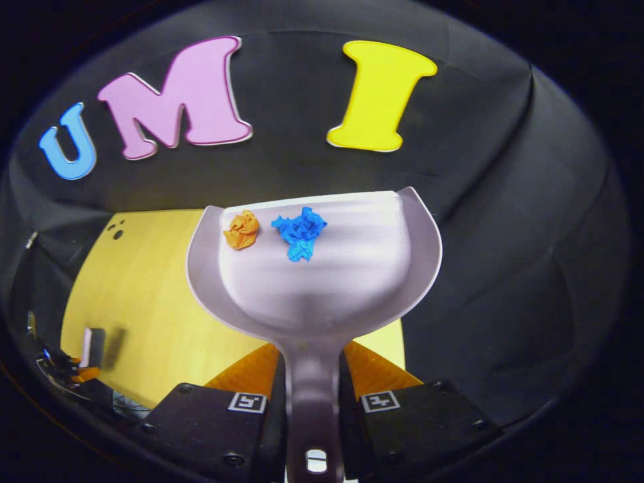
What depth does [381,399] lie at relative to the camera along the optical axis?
0.061m

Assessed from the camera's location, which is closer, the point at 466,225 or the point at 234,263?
the point at 234,263

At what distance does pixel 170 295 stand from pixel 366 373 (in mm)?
470

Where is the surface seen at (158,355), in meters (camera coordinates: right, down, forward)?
(-0.341, 0.271, 0.291)

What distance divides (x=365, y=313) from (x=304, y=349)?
0.061 m

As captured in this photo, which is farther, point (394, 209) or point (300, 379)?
point (394, 209)

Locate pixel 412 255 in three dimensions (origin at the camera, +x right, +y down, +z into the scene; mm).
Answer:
(77, 13, 170)

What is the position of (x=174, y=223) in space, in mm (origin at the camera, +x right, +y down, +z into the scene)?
(-395, -58, 480)

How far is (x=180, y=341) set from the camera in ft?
1.080

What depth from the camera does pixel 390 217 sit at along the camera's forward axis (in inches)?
7.43

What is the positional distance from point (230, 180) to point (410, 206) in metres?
0.370

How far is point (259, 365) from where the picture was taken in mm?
97

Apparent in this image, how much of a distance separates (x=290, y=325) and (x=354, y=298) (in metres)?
0.056

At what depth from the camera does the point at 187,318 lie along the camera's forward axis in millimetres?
363

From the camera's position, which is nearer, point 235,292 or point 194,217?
point 235,292

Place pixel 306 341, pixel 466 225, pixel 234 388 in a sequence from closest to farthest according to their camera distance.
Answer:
1. pixel 234 388
2. pixel 306 341
3. pixel 466 225

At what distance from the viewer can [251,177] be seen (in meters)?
0.402

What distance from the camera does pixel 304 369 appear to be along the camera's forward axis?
100mm

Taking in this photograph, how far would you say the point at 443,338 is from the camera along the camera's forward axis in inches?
15.84

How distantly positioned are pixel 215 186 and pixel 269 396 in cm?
46.6

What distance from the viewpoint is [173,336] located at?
330 mm

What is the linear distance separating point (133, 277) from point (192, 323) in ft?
0.719

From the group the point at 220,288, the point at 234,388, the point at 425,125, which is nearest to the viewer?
the point at 234,388
